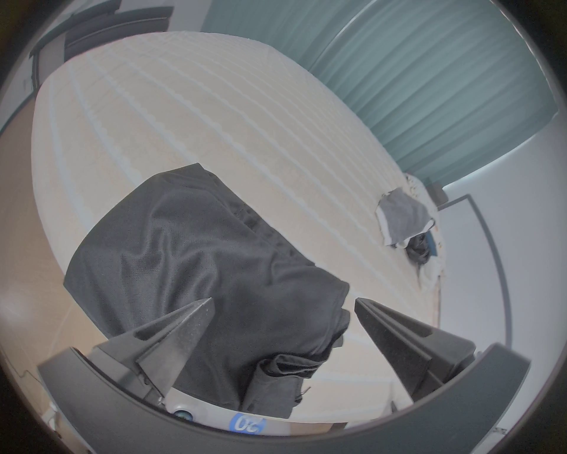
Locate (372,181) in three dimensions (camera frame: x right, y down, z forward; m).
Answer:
(0.319, -0.165, 0.491)

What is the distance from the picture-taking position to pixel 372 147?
707 mm

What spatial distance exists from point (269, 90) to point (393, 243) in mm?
579

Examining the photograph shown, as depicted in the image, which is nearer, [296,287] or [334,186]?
[296,287]

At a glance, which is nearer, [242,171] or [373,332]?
[373,332]

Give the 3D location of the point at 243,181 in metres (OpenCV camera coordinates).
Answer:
(-0.058, -0.066, 0.215)

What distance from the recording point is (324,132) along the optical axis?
0.426m

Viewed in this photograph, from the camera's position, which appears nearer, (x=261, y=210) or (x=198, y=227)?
(x=198, y=227)

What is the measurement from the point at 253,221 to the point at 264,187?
0.226ft

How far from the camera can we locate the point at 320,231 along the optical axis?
0.263 meters

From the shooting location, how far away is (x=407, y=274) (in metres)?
0.435

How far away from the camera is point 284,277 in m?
0.185

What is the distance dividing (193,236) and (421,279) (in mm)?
756

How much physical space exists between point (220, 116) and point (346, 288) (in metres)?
0.373

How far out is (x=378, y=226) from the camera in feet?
1.301

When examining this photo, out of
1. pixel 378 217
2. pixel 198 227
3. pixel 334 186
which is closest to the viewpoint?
pixel 198 227

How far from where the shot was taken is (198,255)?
143 mm

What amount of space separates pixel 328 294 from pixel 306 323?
0.183 ft

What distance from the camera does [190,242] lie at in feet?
0.470

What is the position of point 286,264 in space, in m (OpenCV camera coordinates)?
(0.004, 0.048, 0.194)

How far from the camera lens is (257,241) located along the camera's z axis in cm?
18.4

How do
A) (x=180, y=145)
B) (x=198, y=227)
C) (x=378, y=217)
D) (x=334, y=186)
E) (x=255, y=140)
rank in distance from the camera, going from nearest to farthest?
(x=198, y=227) → (x=180, y=145) → (x=255, y=140) → (x=334, y=186) → (x=378, y=217)

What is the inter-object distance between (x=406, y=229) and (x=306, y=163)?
1.119ft
